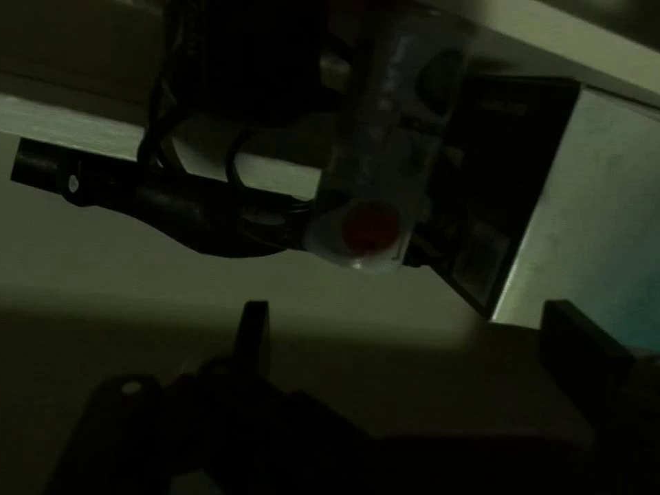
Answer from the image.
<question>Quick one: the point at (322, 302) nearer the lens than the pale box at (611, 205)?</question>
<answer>no</answer>
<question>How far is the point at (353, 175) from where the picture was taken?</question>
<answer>0.176 m</answer>
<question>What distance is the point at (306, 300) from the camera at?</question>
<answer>0.655 m</answer>
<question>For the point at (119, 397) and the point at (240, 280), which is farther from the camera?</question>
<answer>the point at (240, 280)</answer>
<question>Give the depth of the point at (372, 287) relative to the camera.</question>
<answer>0.679 m</answer>
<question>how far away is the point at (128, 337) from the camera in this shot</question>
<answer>0.595 m</answer>
